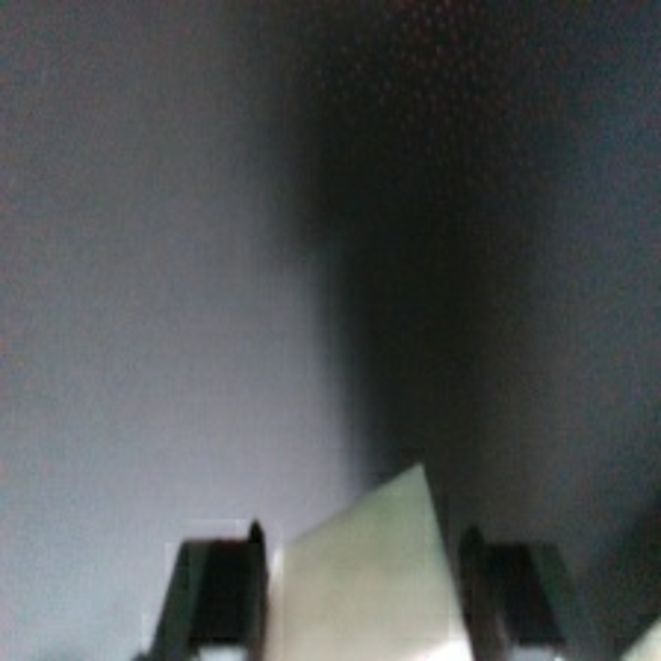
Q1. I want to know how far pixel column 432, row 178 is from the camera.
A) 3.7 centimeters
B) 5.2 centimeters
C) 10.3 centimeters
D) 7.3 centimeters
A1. C

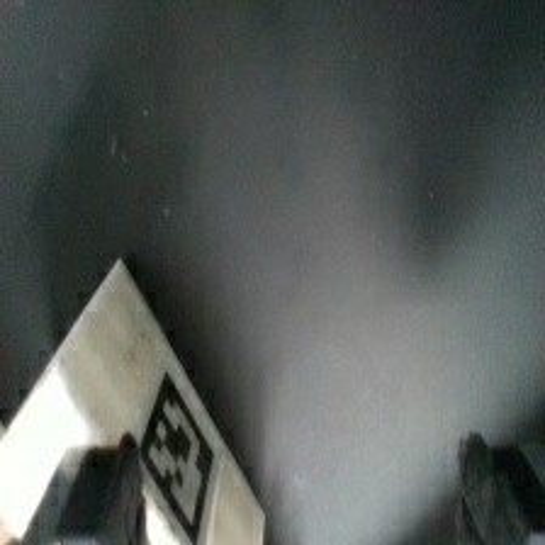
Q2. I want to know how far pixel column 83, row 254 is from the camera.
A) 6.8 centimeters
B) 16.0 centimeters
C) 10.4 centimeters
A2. C

